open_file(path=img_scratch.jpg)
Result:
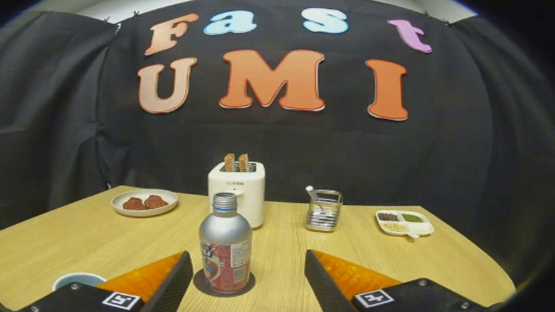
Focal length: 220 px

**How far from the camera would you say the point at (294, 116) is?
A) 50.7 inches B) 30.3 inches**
B)

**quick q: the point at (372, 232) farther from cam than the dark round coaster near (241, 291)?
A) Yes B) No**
A)

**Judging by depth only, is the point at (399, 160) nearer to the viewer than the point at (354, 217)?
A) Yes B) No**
B)

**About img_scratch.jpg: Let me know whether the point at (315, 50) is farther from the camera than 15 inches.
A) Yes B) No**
A)

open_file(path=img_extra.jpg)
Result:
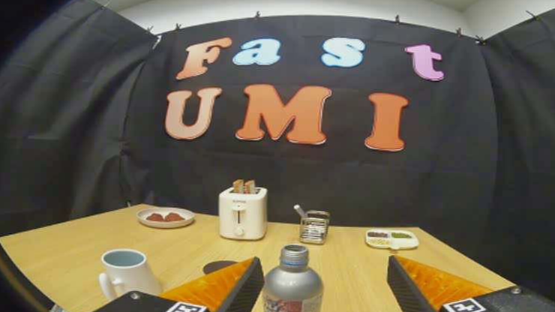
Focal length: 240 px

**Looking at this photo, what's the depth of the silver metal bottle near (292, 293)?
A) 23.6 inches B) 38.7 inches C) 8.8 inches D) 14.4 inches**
C)

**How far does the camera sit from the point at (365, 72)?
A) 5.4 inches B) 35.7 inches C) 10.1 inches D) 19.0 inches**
B)

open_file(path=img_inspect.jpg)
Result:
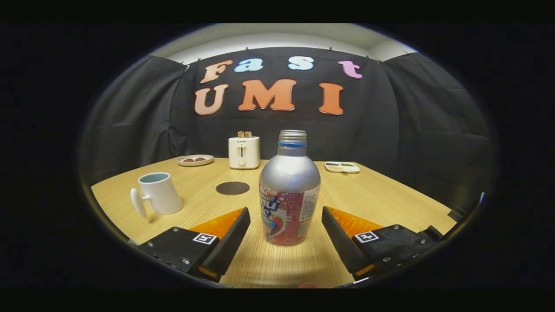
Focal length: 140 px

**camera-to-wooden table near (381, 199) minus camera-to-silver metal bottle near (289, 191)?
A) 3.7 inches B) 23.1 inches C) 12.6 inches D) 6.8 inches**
D)

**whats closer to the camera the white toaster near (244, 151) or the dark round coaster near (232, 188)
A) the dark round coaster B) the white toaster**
A)

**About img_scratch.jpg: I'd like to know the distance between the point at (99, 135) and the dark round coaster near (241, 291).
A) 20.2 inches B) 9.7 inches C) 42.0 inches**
C)

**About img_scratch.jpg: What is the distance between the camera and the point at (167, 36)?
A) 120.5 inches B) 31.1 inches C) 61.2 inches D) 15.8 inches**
B)

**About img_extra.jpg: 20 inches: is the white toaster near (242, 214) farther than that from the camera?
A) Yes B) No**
A)

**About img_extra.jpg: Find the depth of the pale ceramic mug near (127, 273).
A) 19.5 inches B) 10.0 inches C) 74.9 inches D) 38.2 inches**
B)

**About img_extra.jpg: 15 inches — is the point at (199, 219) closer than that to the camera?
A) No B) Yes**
A)

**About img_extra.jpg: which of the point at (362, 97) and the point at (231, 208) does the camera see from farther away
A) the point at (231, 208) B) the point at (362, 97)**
B)

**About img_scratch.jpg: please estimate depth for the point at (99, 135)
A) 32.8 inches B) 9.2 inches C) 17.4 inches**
A)

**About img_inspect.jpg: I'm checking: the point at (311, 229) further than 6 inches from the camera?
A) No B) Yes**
B)

